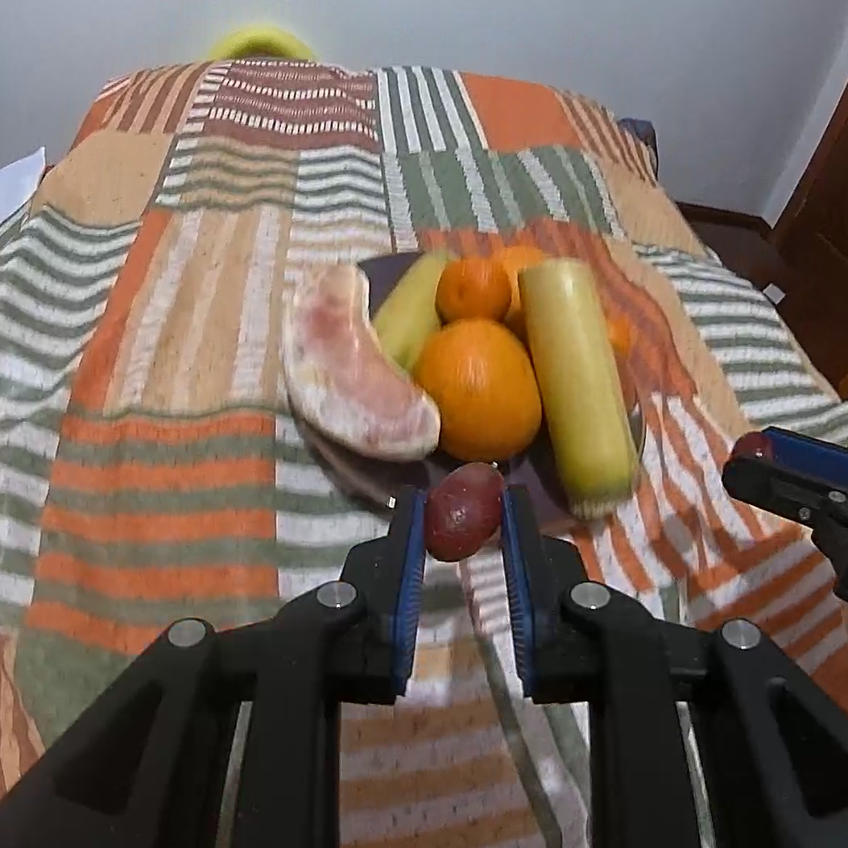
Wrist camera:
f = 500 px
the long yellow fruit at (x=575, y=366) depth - 205 mm
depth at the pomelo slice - 193 mm
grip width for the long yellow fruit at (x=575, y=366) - 34 mm
